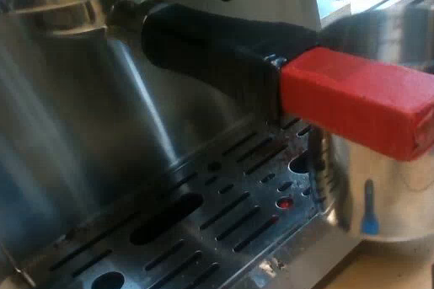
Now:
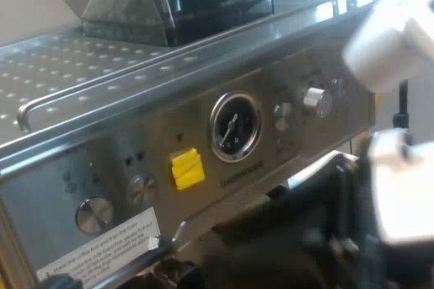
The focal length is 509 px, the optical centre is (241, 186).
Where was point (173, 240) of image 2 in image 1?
out of view
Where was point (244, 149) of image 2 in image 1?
out of view
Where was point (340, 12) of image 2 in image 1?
out of view
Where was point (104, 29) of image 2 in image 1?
out of view
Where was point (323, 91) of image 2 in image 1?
out of view
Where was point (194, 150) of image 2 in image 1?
out of view
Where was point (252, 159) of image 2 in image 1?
out of view
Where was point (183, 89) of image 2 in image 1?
out of view
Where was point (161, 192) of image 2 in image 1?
out of view
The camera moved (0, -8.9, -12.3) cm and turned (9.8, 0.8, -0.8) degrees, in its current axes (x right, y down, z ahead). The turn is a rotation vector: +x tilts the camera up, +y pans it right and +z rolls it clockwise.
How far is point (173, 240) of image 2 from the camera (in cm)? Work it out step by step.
In image 1: out of view, so can't triangulate
Depth by eye ≈ 30.6 cm
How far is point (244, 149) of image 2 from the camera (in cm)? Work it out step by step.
In image 1: out of view, so can't triangulate
Depth by eye ≈ 33.0 cm
